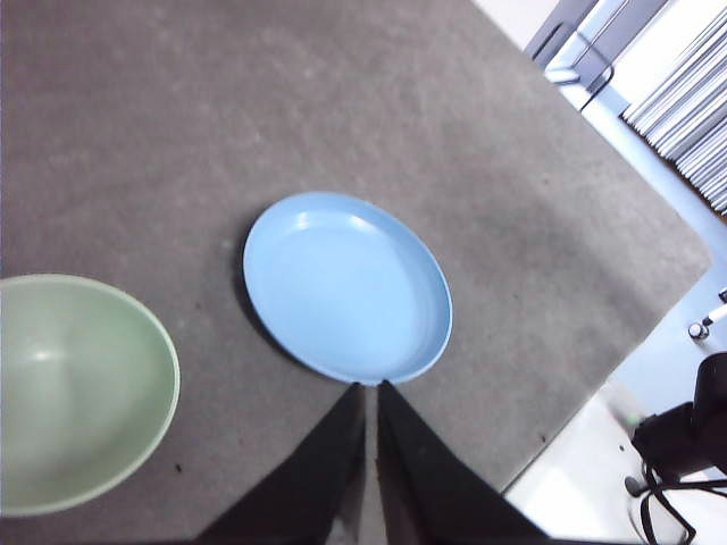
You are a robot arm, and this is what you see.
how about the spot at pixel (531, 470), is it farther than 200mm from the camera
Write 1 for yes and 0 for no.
1

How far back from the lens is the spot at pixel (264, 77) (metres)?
I'd say 0.61m.

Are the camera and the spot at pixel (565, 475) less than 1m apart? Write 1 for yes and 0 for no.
1

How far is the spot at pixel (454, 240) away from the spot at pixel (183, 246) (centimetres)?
That's roughly 30cm.

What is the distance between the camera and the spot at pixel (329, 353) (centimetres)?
About 42cm from the camera.

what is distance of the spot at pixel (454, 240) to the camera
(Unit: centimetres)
About 60cm.

